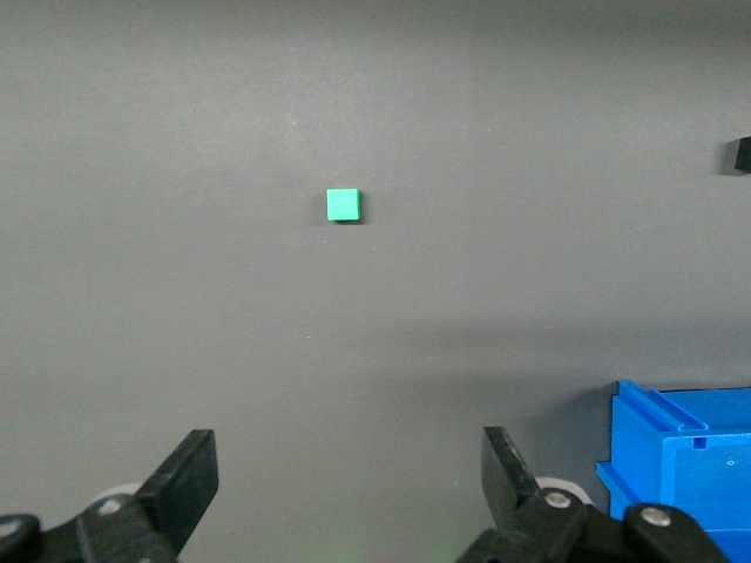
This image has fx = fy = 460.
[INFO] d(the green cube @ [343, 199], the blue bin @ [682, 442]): 44.9 centimeters
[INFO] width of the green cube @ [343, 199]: 3.8 centimeters
